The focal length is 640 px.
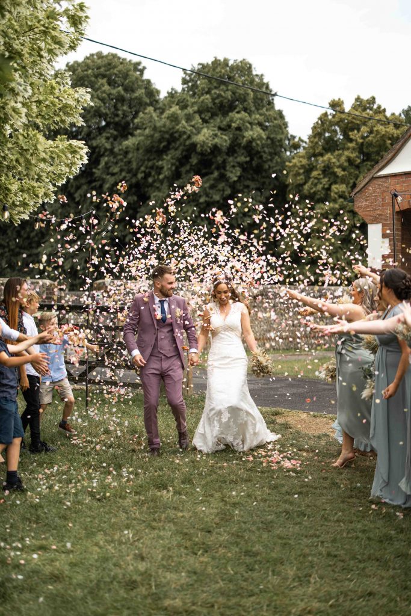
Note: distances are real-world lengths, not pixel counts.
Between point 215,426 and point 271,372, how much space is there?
1.07 m

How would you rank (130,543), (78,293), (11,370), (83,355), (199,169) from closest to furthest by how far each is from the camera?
(130,543), (11,370), (83,355), (78,293), (199,169)

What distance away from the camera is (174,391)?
7.95m

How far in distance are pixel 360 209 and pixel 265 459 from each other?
11019 millimetres

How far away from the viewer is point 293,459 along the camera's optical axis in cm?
764

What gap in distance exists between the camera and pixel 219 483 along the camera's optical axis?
258 inches

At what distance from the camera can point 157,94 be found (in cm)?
3381

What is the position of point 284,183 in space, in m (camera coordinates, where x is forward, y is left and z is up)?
(30.45, -3.74, 5.90)

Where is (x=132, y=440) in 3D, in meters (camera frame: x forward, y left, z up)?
(8.61, 0.98, -1.77)

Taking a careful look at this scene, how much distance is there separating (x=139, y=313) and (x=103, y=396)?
4996 mm

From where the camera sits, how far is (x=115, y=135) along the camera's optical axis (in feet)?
105

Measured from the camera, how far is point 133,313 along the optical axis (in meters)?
8.06

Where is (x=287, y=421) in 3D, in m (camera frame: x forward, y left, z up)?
(9.99, -1.28, -1.77)

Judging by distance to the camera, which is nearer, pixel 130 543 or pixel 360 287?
pixel 130 543

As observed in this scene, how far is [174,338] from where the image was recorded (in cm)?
802

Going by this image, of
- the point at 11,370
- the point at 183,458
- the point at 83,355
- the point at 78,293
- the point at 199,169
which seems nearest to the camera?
the point at 11,370

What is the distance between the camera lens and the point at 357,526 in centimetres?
533

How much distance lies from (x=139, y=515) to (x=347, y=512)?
6.05 feet

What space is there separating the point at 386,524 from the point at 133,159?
2607cm

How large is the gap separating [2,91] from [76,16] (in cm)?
1198

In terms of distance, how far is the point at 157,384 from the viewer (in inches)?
312

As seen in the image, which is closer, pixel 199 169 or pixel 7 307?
pixel 7 307

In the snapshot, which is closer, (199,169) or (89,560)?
(89,560)
